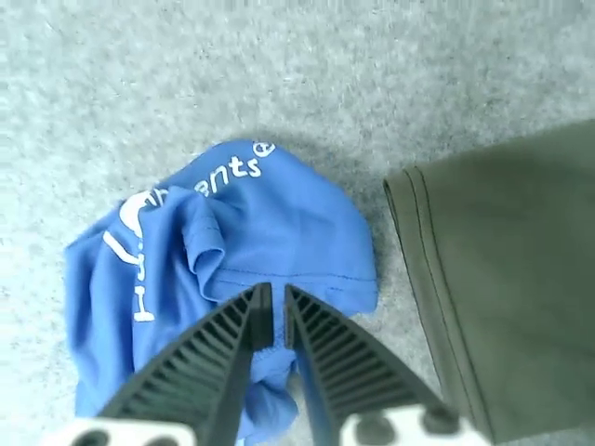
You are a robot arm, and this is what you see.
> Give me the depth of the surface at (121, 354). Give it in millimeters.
Estimated at 234 millimeters.
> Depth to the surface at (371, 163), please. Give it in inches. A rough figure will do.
The camera is 10 inches from the surface at (371, 163).
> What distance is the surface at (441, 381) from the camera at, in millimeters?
238 millimeters.
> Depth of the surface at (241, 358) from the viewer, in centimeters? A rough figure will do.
About 11 centimeters.
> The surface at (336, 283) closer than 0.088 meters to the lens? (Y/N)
N
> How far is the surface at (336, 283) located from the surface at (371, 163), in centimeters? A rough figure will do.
roughly 8 centimeters
